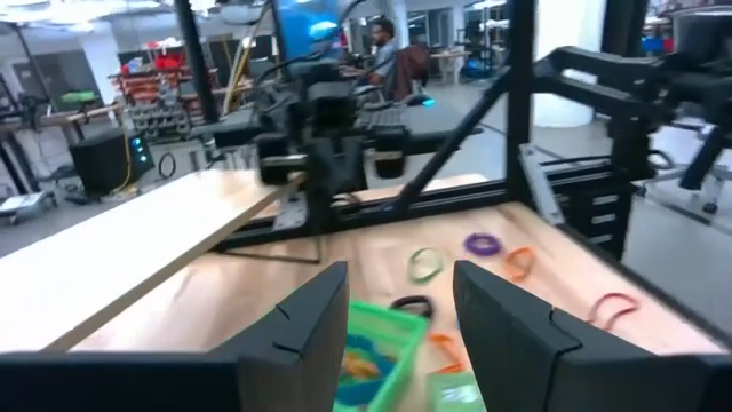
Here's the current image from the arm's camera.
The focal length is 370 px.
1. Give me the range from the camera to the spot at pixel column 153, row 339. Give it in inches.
17.5
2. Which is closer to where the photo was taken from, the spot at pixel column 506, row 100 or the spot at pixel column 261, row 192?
spot at pixel column 261, row 192
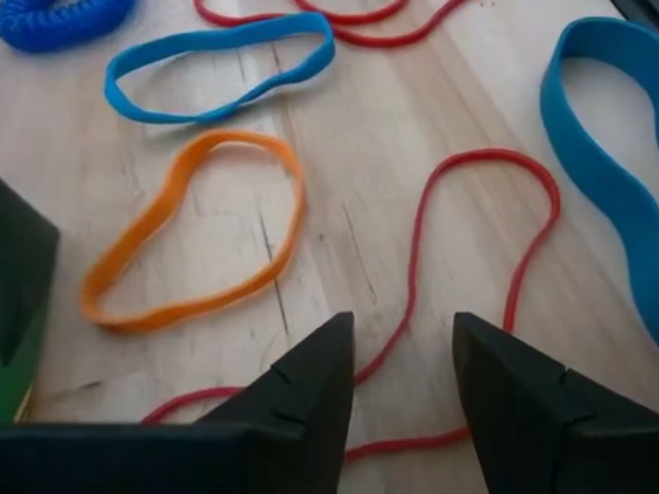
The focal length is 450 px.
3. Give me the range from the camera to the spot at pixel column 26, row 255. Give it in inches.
4.3
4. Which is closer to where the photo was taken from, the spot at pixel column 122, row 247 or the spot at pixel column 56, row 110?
spot at pixel column 122, row 247
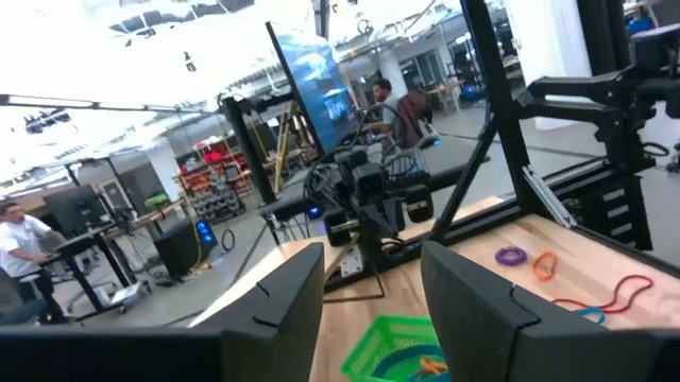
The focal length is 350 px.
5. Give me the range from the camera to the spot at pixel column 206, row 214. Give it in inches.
206.4
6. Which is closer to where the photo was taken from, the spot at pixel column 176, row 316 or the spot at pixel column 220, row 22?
spot at pixel column 176, row 316
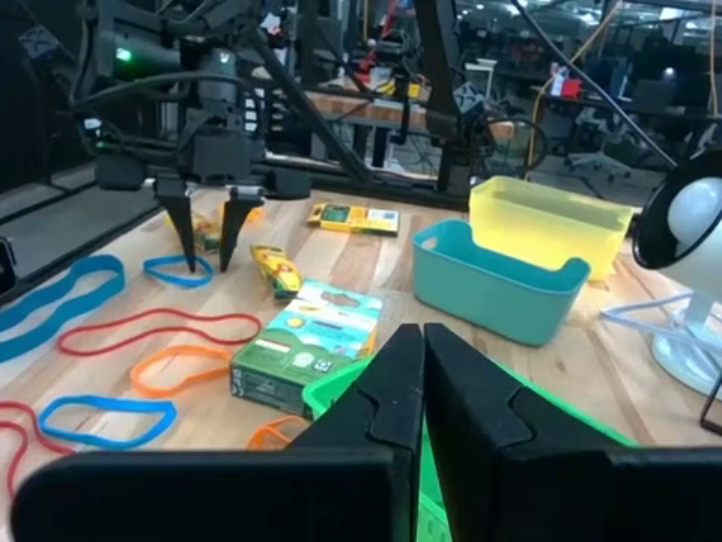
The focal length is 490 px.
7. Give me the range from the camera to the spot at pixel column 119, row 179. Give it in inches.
16.3
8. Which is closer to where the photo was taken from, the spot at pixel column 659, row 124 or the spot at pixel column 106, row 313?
spot at pixel column 106, row 313
